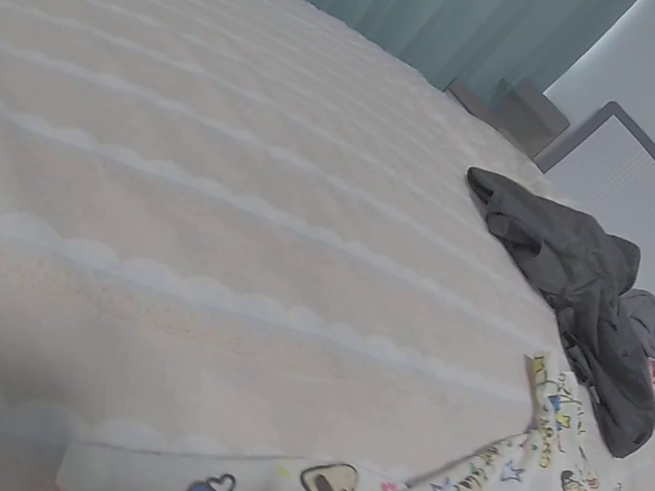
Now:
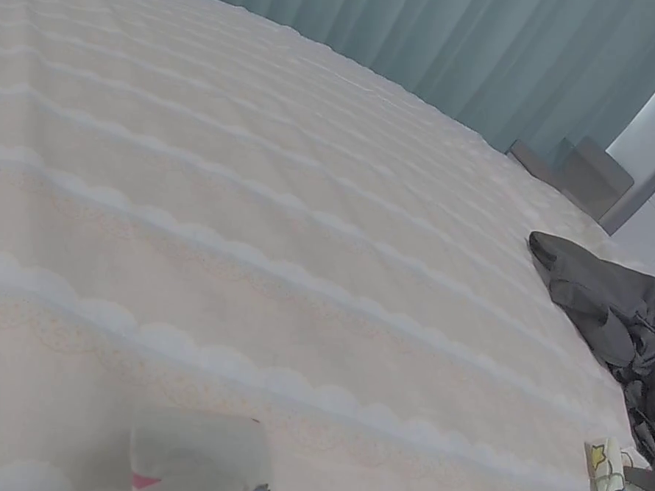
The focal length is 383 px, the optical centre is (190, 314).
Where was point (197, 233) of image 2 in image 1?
[164, 170]
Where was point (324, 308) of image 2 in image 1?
[287, 238]
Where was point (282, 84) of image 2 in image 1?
[229, 20]
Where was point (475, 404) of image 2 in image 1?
[424, 324]
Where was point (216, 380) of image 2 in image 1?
[199, 309]
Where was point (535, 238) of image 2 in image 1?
[472, 173]
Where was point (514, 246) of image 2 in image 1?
[453, 180]
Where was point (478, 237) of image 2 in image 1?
[420, 172]
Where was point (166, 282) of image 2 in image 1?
[141, 219]
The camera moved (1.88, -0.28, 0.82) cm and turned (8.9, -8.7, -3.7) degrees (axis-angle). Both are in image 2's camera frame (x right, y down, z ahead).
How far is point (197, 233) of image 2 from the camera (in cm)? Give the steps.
Match in image 1: (164, 170)
Lens distortion: small
Corrected for the turn = (164, 170) rotated by (-8.9, 8.7, 3.7) degrees = (229, 235)
Parallax in x = 229 - 197 = 32 px
Pixels from centre = 229 - 190 = 39 px
Depth = (focal length * move right - pixels from centre * move ahead) / parallax = (383 * 1.88 - 39 * 0.82) / 32 = (720.04 - 31.98) / 32 = 688.06 / 32 = 21.5 cm
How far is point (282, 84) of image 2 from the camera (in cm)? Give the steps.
Match in image 1: (229, 20)
Lens distortion: too large to triangulate
Depth by eye: about 45.6 cm
